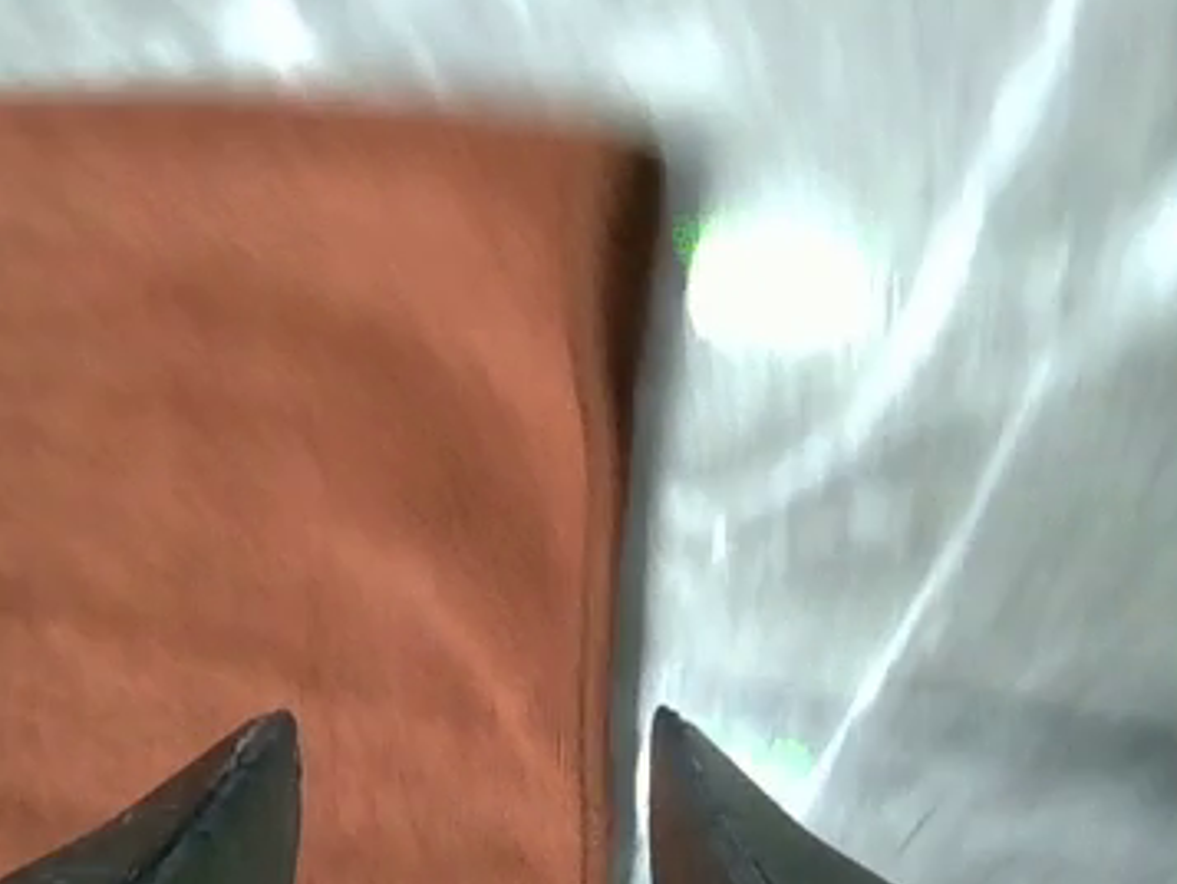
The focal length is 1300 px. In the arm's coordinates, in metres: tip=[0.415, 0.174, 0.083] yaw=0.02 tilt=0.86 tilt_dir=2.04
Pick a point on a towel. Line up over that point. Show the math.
Towel: at (60, 463)
Spot straight below the gripper: (689, 646)
Offset right in the image ≈ -0.130 m
Offset up in the image ≈ 0.029 m
Image right, in the arm's axes = (cos(yaw), sin(yaw)) = (cos(0.02), sin(0.02)) = (1.000, 0.020)
Image up, in the arm's axes = (-sin(yaw), cos(yaw)) = (-0.020, 1.000)
Move = offset right × image right + offset up × image up = -0.130 × (1.000, 0.020) + 0.029 × (-0.020, 1.000) = (-0.131, 0.026) m
Goal = tip + move = (0.415, 0.174) + (-0.131, 0.026) = (0.284, 0.200) m
Length of the move = √((-0.131)² + 0.026²) = 0.134 m
Already lined up (within 0.02 m)? 0.134 ≥ 0.02, so no
